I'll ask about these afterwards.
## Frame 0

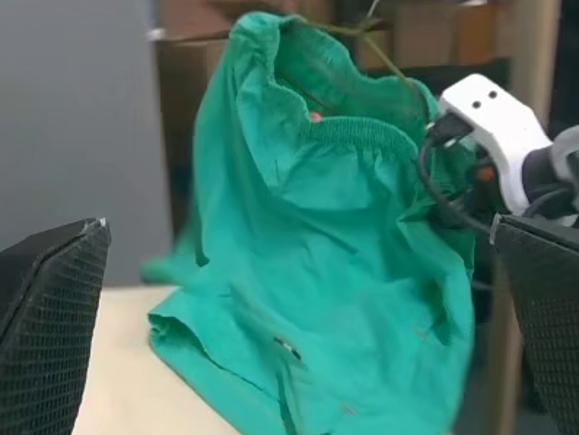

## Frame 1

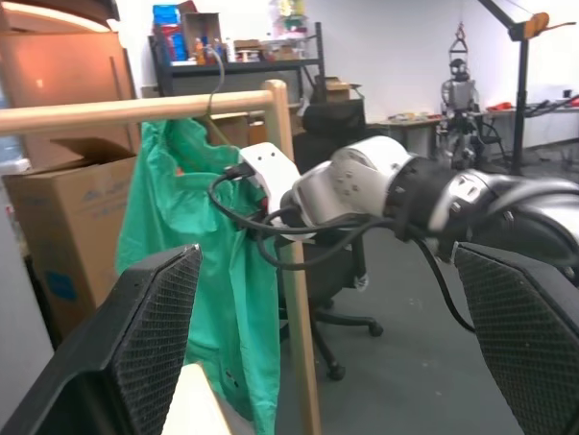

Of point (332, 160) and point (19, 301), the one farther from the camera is point (19, 301).
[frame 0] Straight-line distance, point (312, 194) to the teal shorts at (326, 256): 5.7 cm.
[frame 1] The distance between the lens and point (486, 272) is 8.7 cm.
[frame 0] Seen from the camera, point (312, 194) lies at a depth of 53.1 cm.
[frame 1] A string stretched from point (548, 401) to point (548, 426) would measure 0.5 cm.
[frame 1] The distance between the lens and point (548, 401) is 6.7 cm.
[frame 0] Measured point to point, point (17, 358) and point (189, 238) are 50.3 cm apart.
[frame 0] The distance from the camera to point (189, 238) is 56.4 cm.
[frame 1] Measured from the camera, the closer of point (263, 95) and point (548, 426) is point (548, 426).
